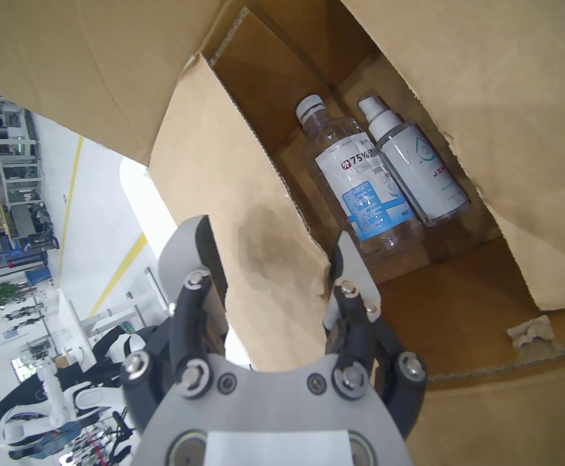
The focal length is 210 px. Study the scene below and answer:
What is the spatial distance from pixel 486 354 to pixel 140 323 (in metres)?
2.820

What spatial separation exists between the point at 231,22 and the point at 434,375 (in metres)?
0.229

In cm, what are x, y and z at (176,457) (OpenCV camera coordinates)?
(-2.3, 5.2, 4.5)

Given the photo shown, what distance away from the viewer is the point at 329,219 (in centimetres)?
27.1

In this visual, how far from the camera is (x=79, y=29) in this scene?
0.109m

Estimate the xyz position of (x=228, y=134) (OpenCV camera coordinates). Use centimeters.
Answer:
(-2.8, -6.1, 12.8)

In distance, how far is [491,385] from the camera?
8.1 cm

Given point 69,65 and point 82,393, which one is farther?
point 82,393

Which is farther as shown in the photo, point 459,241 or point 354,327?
point 459,241

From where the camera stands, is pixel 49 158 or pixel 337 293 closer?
pixel 337 293

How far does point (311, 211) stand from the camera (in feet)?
0.925

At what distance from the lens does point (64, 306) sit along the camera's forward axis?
144.8cm

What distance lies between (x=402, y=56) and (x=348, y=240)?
103 mm

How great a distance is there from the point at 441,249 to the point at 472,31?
18.7 cm

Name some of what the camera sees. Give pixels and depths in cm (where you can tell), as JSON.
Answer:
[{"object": "clear screw-cap bottle", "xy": [362, 186]}, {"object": "spray bottle", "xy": [424, 172], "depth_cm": 17.8}]

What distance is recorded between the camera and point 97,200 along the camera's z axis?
2162mm

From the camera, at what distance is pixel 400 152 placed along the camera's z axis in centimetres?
18.2

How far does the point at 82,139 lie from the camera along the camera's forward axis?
2.058 metres
